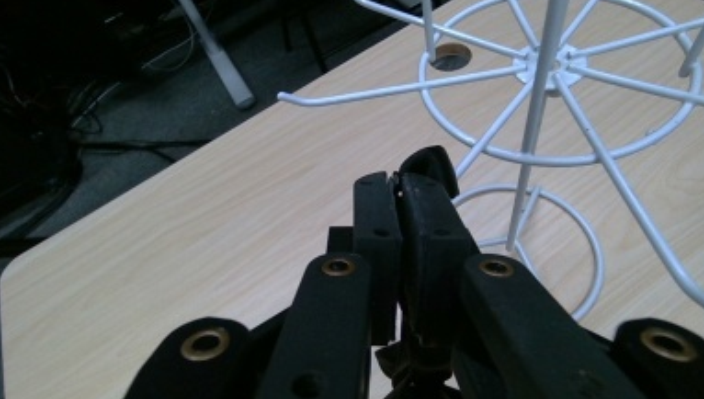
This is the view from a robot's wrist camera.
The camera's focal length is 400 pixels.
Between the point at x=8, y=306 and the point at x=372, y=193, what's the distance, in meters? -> 0.481 meters
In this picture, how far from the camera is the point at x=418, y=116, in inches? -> 16.8 inches
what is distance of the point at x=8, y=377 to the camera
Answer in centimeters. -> 37.1 centimeters
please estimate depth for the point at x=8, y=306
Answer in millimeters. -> 416 millimeters
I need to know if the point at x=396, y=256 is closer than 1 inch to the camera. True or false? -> False
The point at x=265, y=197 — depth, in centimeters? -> 41.5 centimeters
